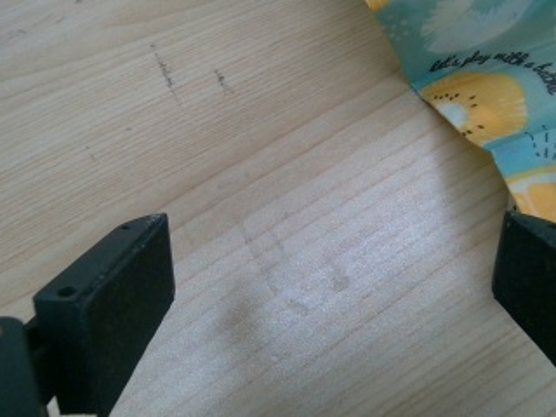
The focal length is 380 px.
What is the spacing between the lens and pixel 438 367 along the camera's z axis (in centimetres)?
11.2

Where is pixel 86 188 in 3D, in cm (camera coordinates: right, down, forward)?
(-7.8, -0.8, 15.6)

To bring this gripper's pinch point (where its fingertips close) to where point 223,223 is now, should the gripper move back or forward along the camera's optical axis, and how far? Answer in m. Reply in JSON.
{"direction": "forward", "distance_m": 0.027}

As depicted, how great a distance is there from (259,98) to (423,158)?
71mm

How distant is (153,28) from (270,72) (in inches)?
2.64

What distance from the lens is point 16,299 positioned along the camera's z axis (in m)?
0.142

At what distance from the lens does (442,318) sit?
0.116m

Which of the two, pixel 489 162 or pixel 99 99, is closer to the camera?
pixel 489 162

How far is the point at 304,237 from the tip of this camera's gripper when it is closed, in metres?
0.021

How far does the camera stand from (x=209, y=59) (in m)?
0.172

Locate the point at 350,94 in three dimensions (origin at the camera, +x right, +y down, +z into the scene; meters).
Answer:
(0.030, -0.046, 0.153)

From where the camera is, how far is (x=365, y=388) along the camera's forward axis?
0.113 m

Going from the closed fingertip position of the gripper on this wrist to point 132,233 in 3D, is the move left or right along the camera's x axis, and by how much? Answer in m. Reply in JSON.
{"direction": "left", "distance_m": 0.045}

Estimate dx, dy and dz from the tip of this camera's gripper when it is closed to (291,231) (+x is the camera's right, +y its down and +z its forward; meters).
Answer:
(-0.009, 0.001, 0.022)

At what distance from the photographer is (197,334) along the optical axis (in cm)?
12.7

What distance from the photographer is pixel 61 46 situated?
0.622ft

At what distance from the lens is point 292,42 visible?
16.8 centimetres

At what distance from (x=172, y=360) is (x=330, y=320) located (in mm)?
53

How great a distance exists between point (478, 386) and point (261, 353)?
66 mm

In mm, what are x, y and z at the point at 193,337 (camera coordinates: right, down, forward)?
(-28, 43, 126)

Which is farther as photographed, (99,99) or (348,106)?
(99,99)

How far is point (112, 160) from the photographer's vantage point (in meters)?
0.159

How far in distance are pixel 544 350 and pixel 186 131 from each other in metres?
0.139

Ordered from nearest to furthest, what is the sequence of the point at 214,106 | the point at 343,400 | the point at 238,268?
the point at 343,400 < the point at 238,268 < the point at 214,106

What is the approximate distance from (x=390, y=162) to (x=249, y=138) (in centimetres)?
5.6

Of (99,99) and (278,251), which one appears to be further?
(99,99)

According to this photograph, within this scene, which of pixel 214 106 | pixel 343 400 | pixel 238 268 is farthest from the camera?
pixel 214 106
